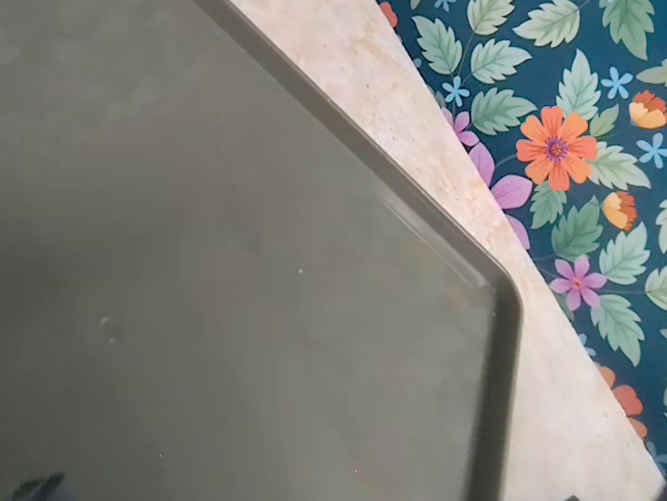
Quick sanity check: the spot at (x=45, y=401) more than 8.4 in out from the camera? Format: JSON -> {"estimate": false}
How far does the spot at (x=100, y=91) lie from the point of view of this shot? In inches, please. Format: JSON -> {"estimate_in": 6.2}
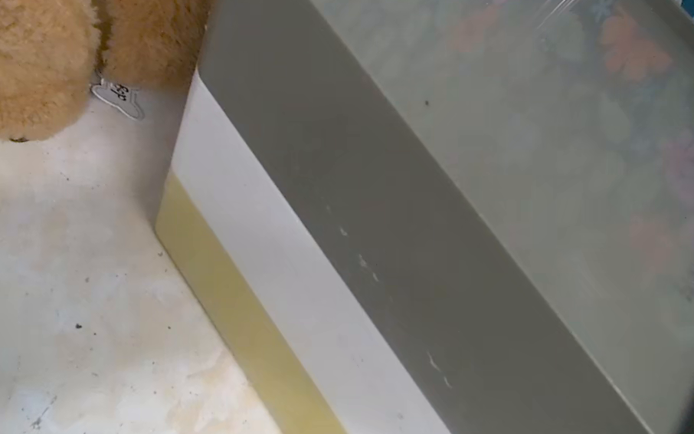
Quick sanity check: the spot at (x=152, y=391) more than 24 in out from the camera? Format: JSON -> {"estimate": false}
How far does the spot at (x=144, y=44) lie from the point of view of this shot? In inches, please. Format: JSON -> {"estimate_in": 11.9}
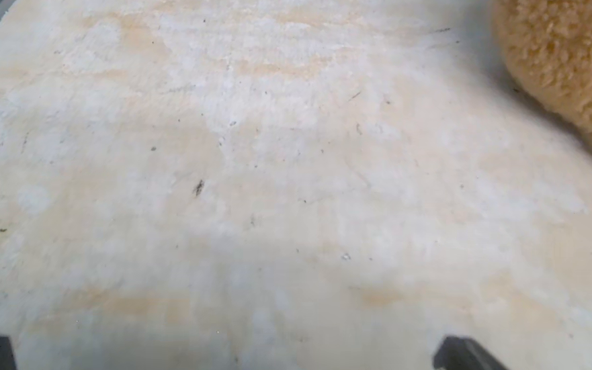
Quick sanity check: the spot at (x=439, y=332) more than 10 in out from the camera? Format: JSON -> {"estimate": false}
How far does the spot at (x=475, y=97) lie from the point of view of this shot? In inches, please. Format: JSON -> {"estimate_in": 10.3}
